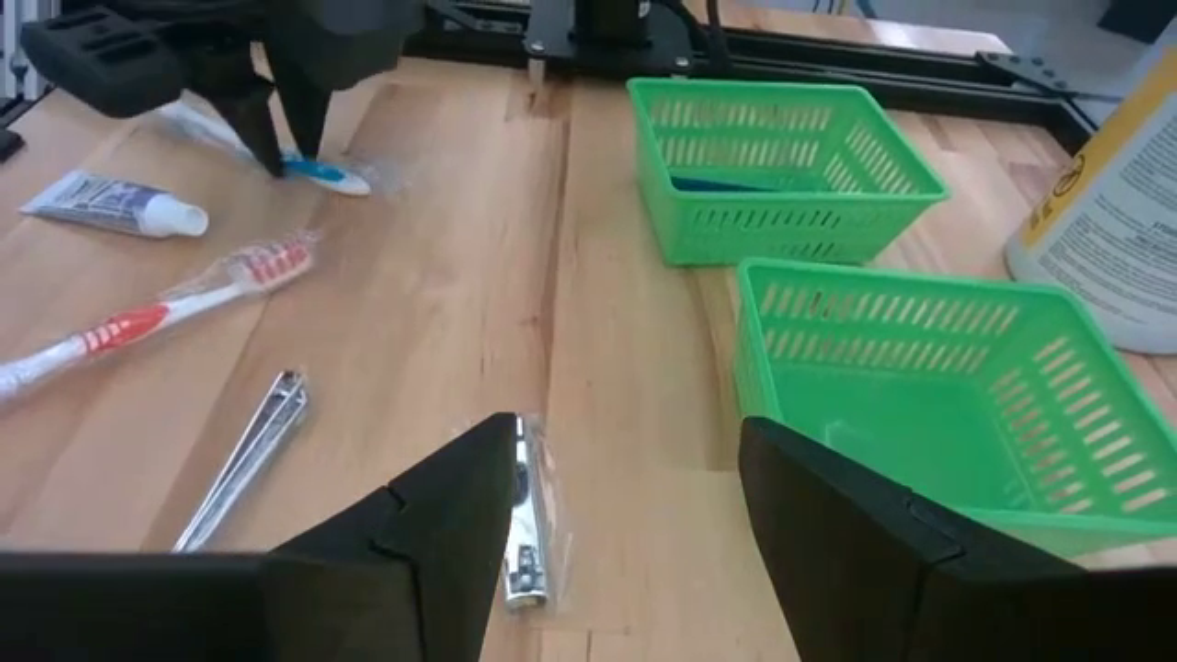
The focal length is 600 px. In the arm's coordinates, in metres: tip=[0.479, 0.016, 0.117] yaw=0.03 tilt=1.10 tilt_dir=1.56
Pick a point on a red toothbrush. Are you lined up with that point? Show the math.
Red toothbrush: pixel (149, 322)
Going straight down, the gripper lands at: (581, 637)
Error right in the picture ≈ -0.190 m
Error up in the picture ≈ 0.116 m
Picture right, in the arm's axes = (cos(yaw), sin(yaw)) = (cos(0.03), sin(0.03)) = (1.000, 0.030)
Picture up, in the arm's axes = (-sin(yaw), cos(yaw)) = (-0.030, 1.000)
Move = error right × picture right + error up × picture up = -0.190 × (1.000, 0.030) + 0.116 × (-0.030, 1.000) = (-0.193, 0.110) m
Target = tip + move = (0.479, 0.016) + (-0.193, 0.110) = (0.286, 0.126) m
Length of the move = √((-0.193)² + 0.110²) = 0.222 m
Lined up (within 0.02 m)? 0.222 ≥ 0.02, so no
